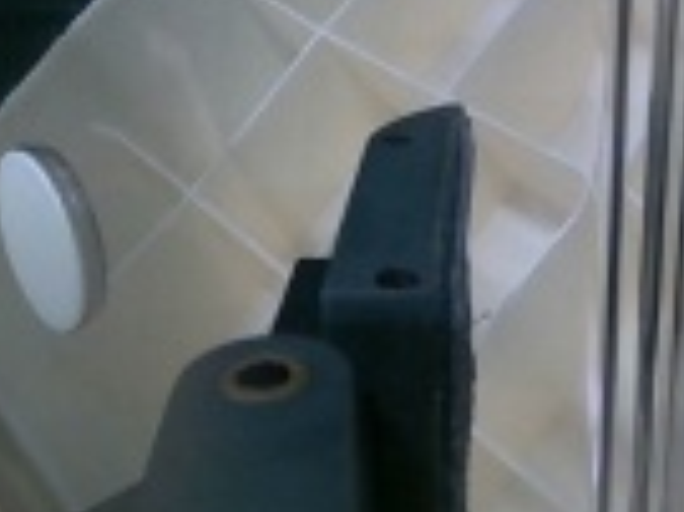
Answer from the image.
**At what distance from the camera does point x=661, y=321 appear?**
89 mm.

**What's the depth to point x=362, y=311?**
76 mm.

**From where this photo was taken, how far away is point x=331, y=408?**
69 mm.

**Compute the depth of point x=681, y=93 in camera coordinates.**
82 mm.

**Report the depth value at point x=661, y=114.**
83 mm.

